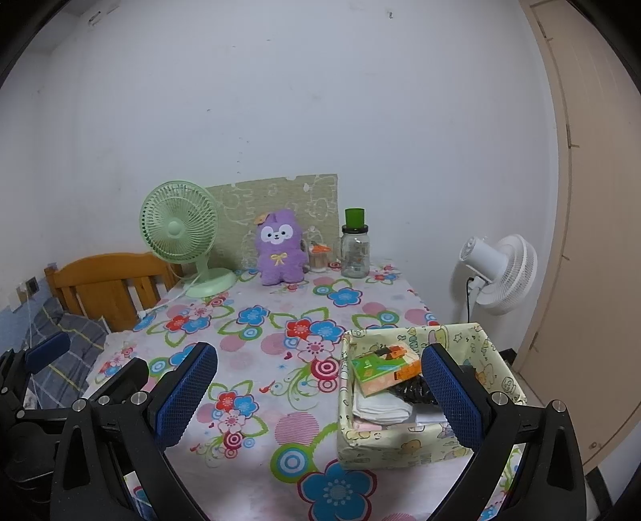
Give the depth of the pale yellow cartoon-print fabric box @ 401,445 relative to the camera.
16.6 centimeters

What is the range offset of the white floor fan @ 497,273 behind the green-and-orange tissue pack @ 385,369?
39.6 centimeters

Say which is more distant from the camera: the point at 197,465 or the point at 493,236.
the point at 493,236

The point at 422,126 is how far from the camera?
63.9 centimeters

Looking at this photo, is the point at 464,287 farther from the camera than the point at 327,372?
yep

